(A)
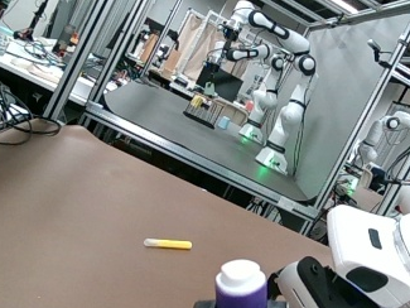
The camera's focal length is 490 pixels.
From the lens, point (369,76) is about 2.46m away.
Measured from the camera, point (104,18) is 1.56m away.
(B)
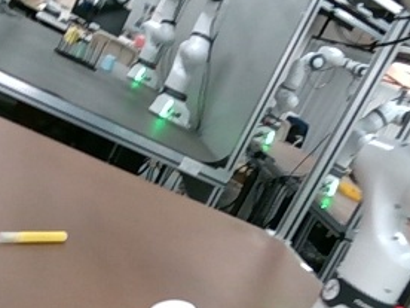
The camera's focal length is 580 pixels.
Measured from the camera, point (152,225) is 1.24m away.
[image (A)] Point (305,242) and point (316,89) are 1.71m apart.
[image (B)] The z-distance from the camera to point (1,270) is 0.76m.
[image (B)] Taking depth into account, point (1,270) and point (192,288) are 0.37m apart.
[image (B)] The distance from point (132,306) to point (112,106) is 1.60m.
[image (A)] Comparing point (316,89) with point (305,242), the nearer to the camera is point (305,242).
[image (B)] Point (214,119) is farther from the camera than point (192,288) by 1.59m.
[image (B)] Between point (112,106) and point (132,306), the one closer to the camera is point (132,306).
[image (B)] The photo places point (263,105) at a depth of 2.27m.
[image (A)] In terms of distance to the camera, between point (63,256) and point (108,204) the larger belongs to point (108,204).
